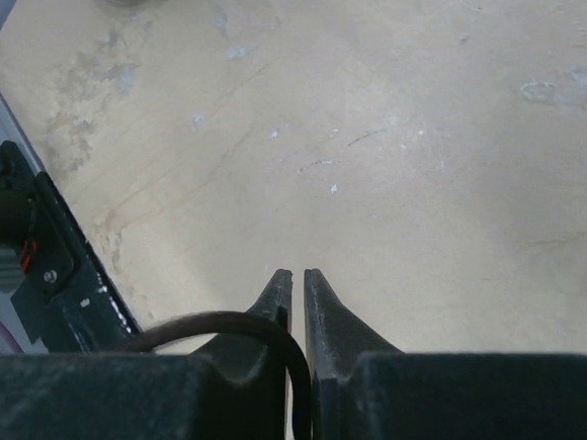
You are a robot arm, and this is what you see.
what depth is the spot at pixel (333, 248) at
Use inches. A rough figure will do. It's 13 inches away.
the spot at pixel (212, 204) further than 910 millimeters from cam Nope.
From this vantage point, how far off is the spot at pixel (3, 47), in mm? It's 564 millimeters away.
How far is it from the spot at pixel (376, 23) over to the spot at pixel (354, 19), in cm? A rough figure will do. Just about 2 centimeters.
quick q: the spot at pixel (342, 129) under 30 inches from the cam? Yep.
